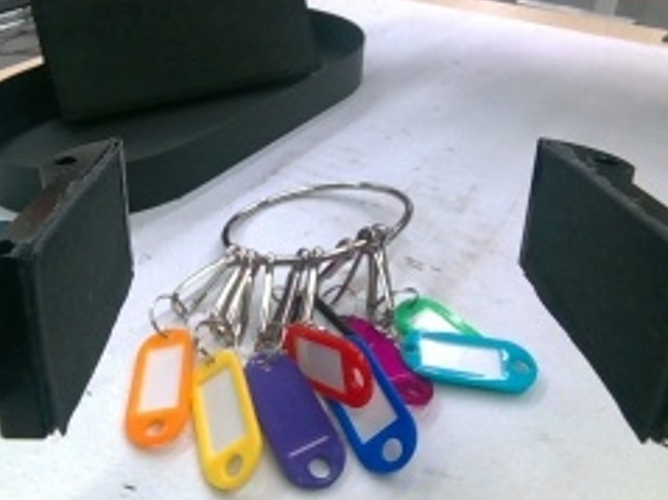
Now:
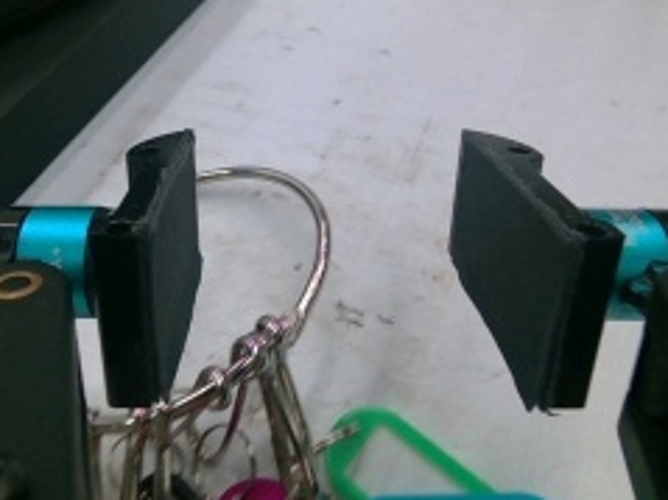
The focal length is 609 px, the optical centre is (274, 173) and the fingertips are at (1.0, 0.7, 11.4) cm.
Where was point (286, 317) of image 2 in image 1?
[388, 225]
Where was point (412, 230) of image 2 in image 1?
[457, 233]
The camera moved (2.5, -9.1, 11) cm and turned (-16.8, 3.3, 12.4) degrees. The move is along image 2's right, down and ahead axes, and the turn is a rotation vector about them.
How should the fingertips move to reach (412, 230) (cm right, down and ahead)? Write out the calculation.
Same point in image 1: (457, 233)
Lens distortion: small
Without the rotation = (457, 233) rotated by (16.8, -3.3, -12.4) degrees = (412, 17)
Shift in y = 17 - 230 = -213 px
Pixels from centre = 17 - 173 = -156 px
Depth = (focal length * move down - pixels from centre * move ahead) / shift = (609 * (-9.1) - (-156) * 11) / (-213) = (-5541.9 - (-1716)) / (-213) = -3825.9 / (-213) = 18.0 cm
Right of the camera = (x - centre x) * depth / focal length = (412 - 274) * 18.0 / 609 = 4.1 cm
Down from the camera = (y - centre y) * depth / focal length = (230 - 173) * 18.0 / 609 = 1.7 cm
Offset = (right, down, depth) - fingertips = (4.1, 1.7, 18.0) - (1.0, 0.7, 11.4) = (3.1, 1.0, 6.6) cm
Would closing now pinch that exact spot? no
